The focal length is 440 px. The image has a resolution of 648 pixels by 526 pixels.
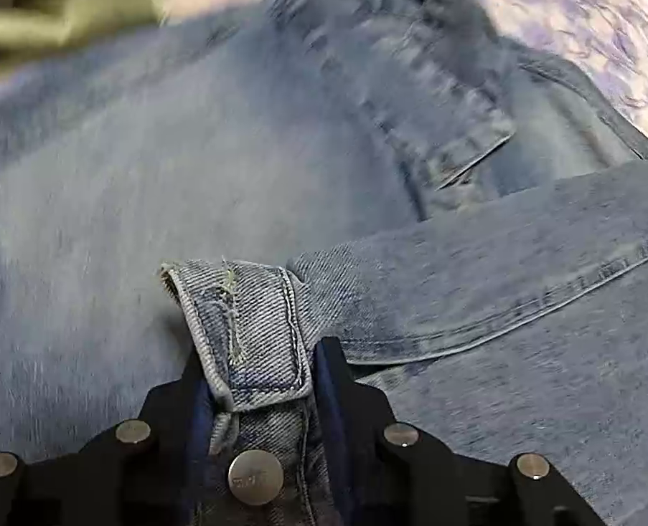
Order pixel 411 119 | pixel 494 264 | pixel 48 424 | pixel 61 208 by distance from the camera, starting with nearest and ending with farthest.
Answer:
pixel 48 424
pixel 61 208
pixel 494 264
pixel 411 119

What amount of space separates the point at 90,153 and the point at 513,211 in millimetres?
186

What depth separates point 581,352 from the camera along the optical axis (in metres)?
0.18

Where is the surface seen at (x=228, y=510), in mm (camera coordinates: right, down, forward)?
(-25, 72, 111)

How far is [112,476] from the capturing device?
62 millimetres

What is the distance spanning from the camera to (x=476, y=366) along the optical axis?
156mm

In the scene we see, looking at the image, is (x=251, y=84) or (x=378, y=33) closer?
(x=251, y=84)

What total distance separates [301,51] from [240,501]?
0.19 metres

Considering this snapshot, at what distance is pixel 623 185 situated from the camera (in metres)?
0.23

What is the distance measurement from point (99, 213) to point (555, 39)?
0.35m

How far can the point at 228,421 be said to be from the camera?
0.11 m

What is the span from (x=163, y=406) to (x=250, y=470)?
41 mm

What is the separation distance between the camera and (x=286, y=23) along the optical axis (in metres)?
0.19

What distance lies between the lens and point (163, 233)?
147 mm

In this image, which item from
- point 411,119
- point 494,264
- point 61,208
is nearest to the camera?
point 61,208

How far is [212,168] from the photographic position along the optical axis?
0.16 metres

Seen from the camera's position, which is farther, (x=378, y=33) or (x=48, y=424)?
(x=378, y=33)

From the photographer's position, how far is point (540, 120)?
0.23m

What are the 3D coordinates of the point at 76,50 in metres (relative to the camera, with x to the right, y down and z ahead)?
(-0.113, -0.099, 0.165)

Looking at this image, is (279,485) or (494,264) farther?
(494,264)

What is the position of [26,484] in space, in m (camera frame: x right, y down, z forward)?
(-0.051, 0.041, 0.059)

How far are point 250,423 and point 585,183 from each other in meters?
0.22

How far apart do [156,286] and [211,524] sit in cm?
7.9
